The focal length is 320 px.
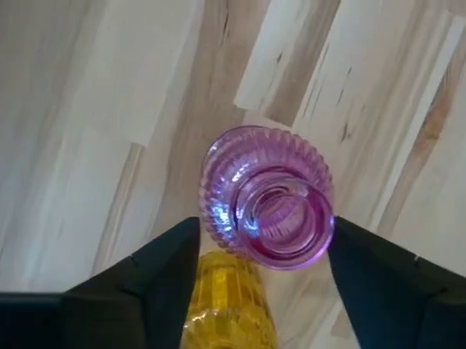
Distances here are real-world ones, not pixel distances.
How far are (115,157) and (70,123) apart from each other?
0.121ft

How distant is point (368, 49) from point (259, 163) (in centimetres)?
15.0

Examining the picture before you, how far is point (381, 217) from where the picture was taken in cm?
23.0

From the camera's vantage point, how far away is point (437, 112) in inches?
8.69

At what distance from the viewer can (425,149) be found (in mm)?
224

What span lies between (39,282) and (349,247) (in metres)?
0.23

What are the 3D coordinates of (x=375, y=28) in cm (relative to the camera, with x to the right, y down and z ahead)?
(9.7, -10.0, 21.2)

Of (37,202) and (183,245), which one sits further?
(37,202)

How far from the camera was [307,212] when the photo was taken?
0.11 meters

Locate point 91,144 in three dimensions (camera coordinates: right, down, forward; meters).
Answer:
(-0.097, -0.020, 0.217)

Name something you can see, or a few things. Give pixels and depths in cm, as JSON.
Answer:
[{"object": "pink ribbed vase", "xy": [265, 198], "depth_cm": 10.9}, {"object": "yellow vase", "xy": [228, 306], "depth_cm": 16.3}]

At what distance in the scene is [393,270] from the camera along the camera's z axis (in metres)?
0.07

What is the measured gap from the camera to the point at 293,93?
0.710 feet

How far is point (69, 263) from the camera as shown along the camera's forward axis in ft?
0.75

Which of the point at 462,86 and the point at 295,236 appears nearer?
the point at 295,236

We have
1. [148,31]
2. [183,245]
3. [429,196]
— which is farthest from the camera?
[429,196]

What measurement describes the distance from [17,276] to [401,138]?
294 mm

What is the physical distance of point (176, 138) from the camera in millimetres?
218
